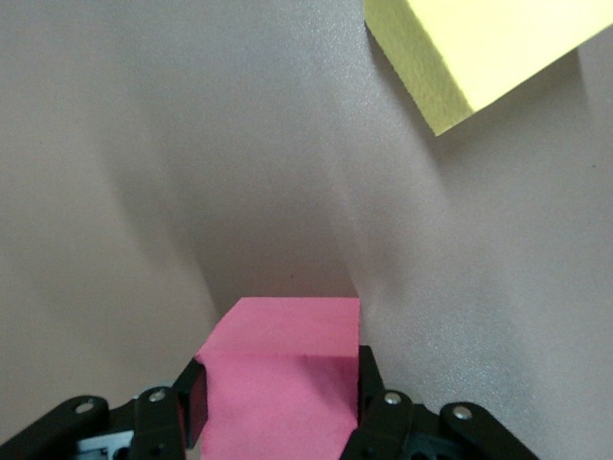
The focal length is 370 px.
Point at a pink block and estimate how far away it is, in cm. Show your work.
Location: (280, 356)
Opposite edges: (208, 379), (357, 379)
Apparent size = 357 − 208 = 149 px
Physical size ≈ 5.2 cm
Distance = focal length × physical size ÷ apparent size = 370 × 5.2 ÷ 149 = 12.9 cm
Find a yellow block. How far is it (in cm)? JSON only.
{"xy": [458, 53], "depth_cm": 10.3}
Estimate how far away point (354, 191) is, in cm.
17.2
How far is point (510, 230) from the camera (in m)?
0.163
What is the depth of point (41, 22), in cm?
18.6
